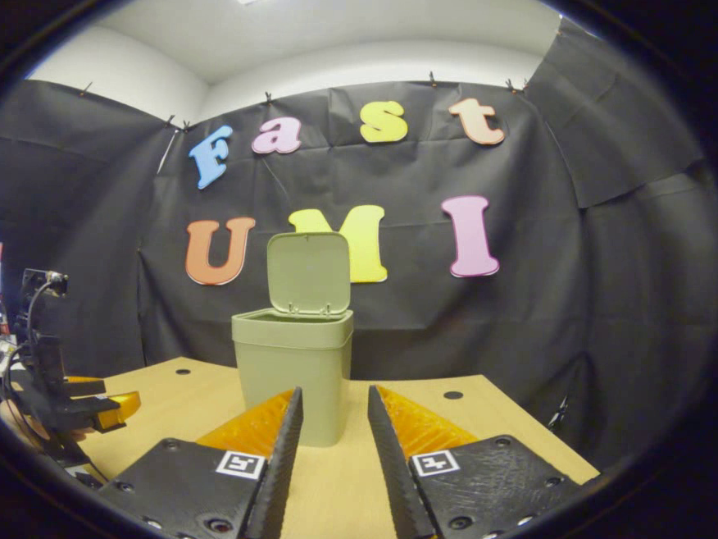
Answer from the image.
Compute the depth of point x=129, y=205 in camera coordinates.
About 80.3cm
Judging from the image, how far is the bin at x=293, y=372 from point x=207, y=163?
About 114.0cm
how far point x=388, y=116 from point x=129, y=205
About 121.2cm
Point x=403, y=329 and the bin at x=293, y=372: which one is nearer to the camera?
The bin at x=293, y=372
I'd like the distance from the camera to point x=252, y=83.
About 114.4cm
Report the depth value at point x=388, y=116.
About 89.5cm
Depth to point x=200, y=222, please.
About 94.9cm
